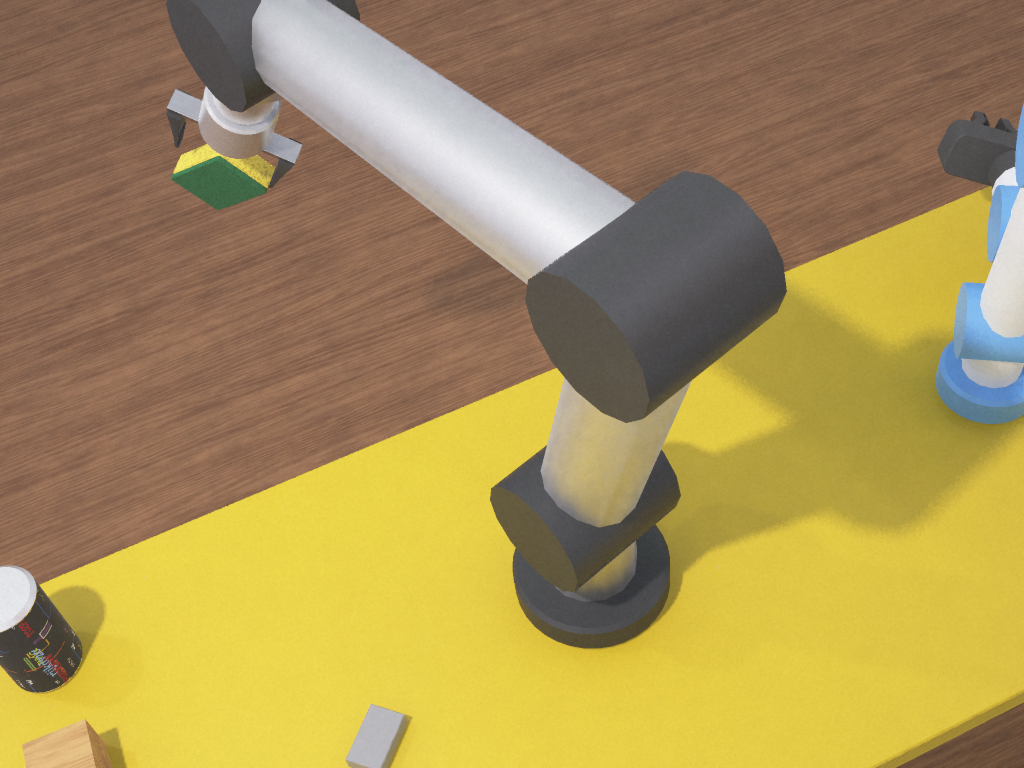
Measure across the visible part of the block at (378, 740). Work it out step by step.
Actual size ≈ 3.6 cm
Edge pixels: (358, 732), (395, 748)
Size in pixels = √((395 − 358)² + (748 − 732)²) = 40 px
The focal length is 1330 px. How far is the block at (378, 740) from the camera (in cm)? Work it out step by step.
Depth = focal length × actual size ÷ size in pixels = 1330 × 3.6 ÷ 40 = 119.7 cm
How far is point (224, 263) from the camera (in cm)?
251.8
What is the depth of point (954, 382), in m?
1.276
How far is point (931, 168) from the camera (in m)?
2.496
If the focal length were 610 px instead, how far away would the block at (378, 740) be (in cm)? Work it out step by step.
Depth = focal length × actual size ÷ size in pixels = 610 × 3.6 ÷ 40 = 54.9 cm
